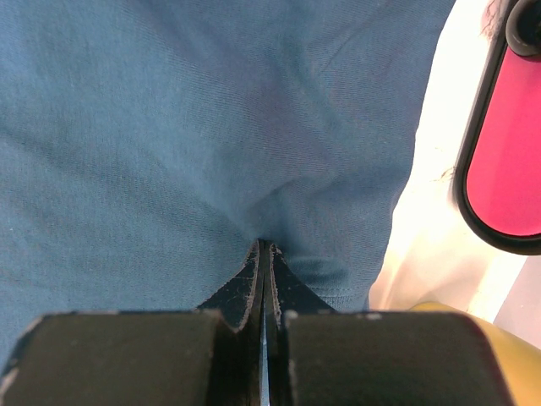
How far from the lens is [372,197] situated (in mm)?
155

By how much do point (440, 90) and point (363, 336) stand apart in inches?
6.44

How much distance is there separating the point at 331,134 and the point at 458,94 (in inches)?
2.99

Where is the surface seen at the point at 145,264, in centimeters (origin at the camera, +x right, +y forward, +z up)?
(-5.1, 13.5, -2.5)

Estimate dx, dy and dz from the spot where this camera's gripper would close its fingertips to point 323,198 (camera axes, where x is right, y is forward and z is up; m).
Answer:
(0.027, 0.001, 0.023)

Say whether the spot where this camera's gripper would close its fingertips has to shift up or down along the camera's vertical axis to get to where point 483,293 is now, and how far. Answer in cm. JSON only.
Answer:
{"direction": "down", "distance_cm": 4.3}

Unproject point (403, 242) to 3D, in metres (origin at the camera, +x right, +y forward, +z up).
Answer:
(0.076, 0.185, -0.022)

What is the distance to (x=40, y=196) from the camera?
11.6cm

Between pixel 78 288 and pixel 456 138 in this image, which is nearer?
pixel 78 288

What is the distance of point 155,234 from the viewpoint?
0.13m

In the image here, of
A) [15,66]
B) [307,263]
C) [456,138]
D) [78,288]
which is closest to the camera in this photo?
[15,66]

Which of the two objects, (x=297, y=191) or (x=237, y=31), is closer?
(x=237, y=31)

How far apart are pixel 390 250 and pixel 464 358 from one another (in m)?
0.16

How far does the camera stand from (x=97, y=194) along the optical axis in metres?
0.12

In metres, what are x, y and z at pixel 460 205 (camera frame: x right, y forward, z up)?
(0.104, 0.179, -0.001)

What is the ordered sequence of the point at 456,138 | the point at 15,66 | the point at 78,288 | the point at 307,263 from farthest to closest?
the point at 456,138
the point at 307,263
the point at 78,288
the point at 15,66

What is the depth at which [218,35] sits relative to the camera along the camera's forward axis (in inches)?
4.68

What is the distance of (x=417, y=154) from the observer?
6.60 inches

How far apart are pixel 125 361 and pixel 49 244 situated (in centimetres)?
11.3

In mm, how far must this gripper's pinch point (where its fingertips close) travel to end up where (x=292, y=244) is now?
13

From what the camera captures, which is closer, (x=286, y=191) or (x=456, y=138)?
(x=286, y=191)

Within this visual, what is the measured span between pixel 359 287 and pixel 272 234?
0.06 metres

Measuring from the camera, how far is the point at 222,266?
147mm

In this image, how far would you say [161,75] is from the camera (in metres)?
0.12

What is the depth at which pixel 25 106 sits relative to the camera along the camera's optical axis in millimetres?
106

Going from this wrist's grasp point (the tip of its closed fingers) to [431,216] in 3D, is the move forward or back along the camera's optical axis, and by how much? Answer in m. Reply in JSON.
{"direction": "forward", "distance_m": 0.037}

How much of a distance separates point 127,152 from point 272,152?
0.183ft
